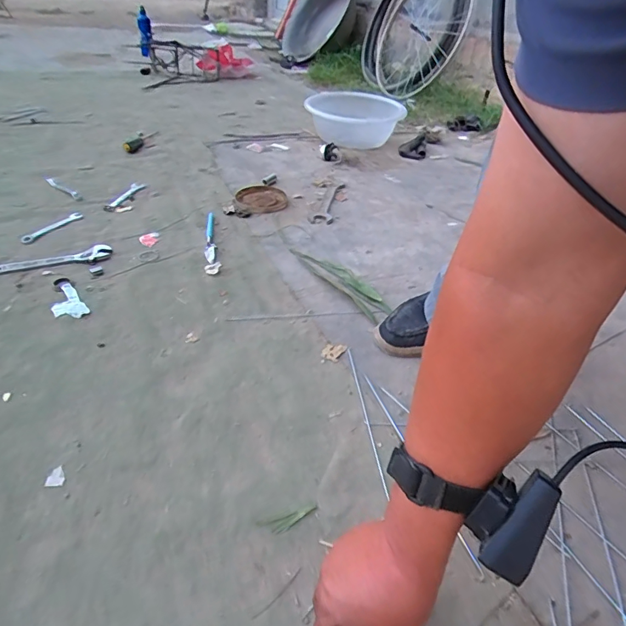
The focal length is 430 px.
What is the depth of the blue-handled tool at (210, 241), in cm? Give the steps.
Edge pixels: (210, 212), (210, 263)
Real size parallel to the image plane ~ 10.9 cm
Size in pixels = 263 - 212 = 51 px
Depth = focal length * real size / size in pixels = 430 * 10.9 / 51 = 91.9 cm
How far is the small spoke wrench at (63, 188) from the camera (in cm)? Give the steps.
Edge pixels: (45, 178), (82, 200)
Real size parallel to the image plane ~ 10.0 cm
Size in pixels = sqrt((82 - 45)**2 + (200 - 178)**2) = 43 px
Depth = focal length * real size / size in pixels = 430 * 10.0 / 43 = 100.0 cm
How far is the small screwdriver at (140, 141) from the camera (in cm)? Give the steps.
Edge pixels: (126, 152), (157, 132)
Real size parallel to the image plane ~ 11.3 cm
Size in pixels = sqrt((157 - 126)**2 + (152 - 132)**2) = 37 px
Depth = focal length * real size / size in pixels = 430 * 11.3 / 37 = 131.3 cm
